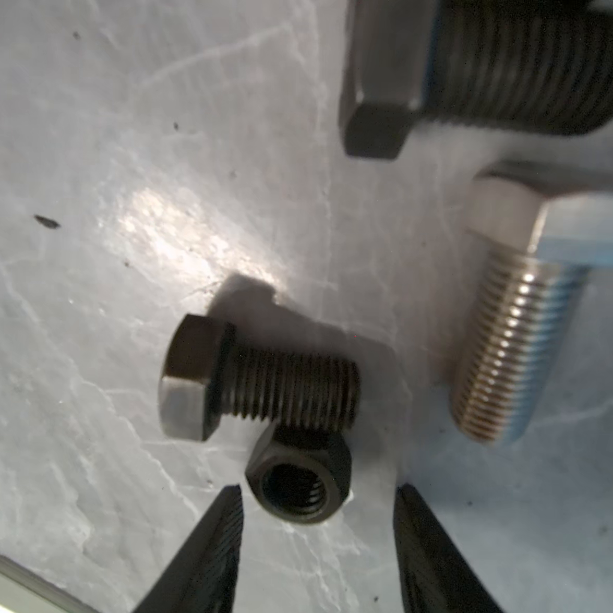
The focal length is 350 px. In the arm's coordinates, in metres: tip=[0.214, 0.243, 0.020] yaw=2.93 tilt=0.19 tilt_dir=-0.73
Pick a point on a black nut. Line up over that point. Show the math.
Black nut: pixel (303, 503)
Going straight down, the gripper lands at: (314, 504)
Gap right in the picture ≈ -0.002 m
Gap up in the picture ≈ 0.005 m
Picture right, in the arm's axes = (cos(yaw), sin(yaw)) = (cos(2.93), sin(2.93)) = (-0.978, 0.210)
Picture up, in the arm's axes = (-sin(yaw), cos(yaw)) = (-0.210, -0.978)
Move = gap right · picture right + gap up · picture up = -0.002 · (-0.978, 0.210) + 0.005 · (-0.210, -0.978) = (0.001, -0.005) m
Goal = tip + move = (0.214, 0.243) + (0.001, -0.005) = (0.215, 0.238) m
Length of the move = √(0.001² + (-0.005)²) = 0.005 m
Lined up to begin with (within 0.02 m)? 0.005 < 0.02, so yes
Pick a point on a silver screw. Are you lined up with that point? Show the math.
Silver screw: pixel (564, 220)
Going straight down, the gripper lands at: (314, 504)
Gap right in the picture ≈ 0.036 m
Gap up in the picture ≈ 0.074 m
Picture right, in the arm's axes = (cos(yaw), sin(yaw)) = (cos(2.93), sin(2.93)) = (-0.978, 0.210)
Picture up, in the arm's axes = (-sin(yaw), cos(yaw)) = (-0.210, -0.978)
Move = gap right · picture right + gap up · picture up = 0.036 · (-0.978, 0.210) + 0.074 · (-0.210, -0.978) = (-0.051, -0.065) m
Goal = tip + move = (0.214, 0.243) + (-0.051, -0.065) = (0.163, 0.178) m
Length of the move = √((-0.051)² + (-0.065)²) = 0.083 m
Lined up (within 0.02 m)? 0.083 ≥ 0.02, so no
